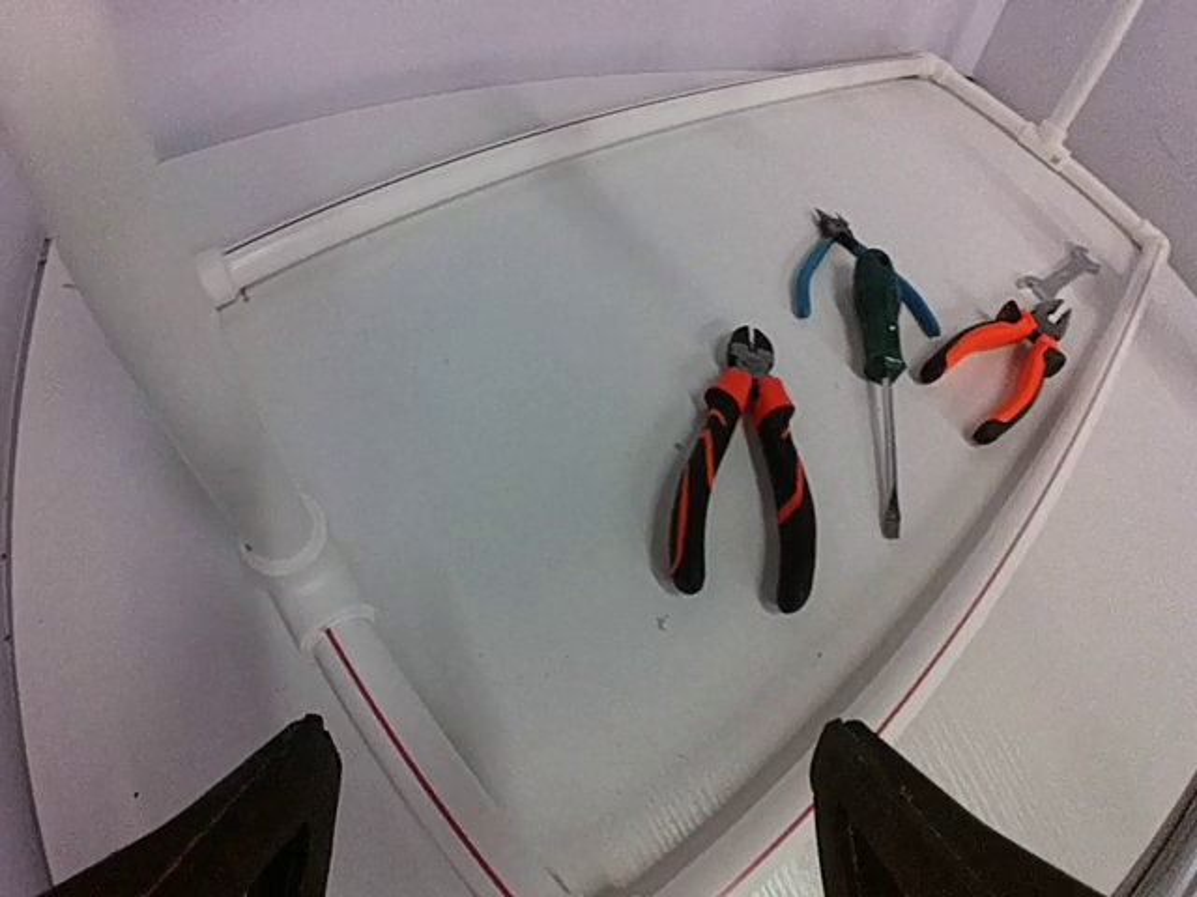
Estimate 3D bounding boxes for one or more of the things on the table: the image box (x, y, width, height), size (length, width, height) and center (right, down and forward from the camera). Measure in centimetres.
- red and black pliers: [670, 325, 145, 288], [15.1, 6.5, 1.9], [6.9, 0.1, 30.2] cm

